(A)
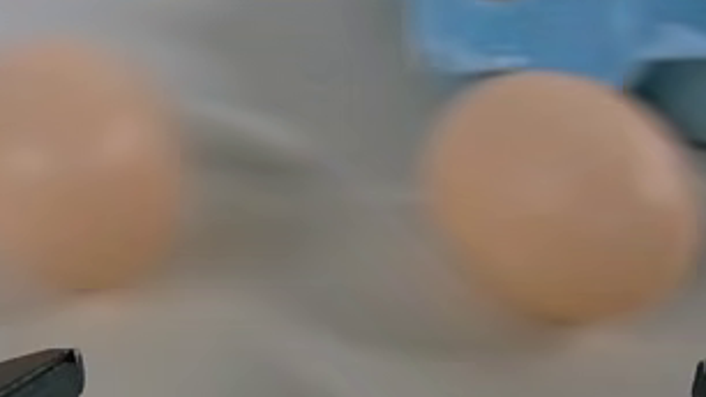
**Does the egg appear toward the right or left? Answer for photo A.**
right

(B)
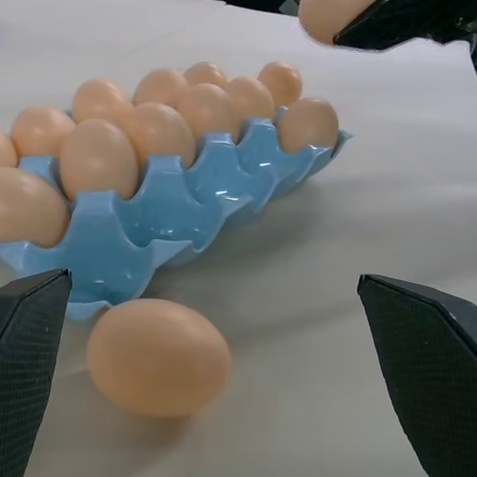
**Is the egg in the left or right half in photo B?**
left

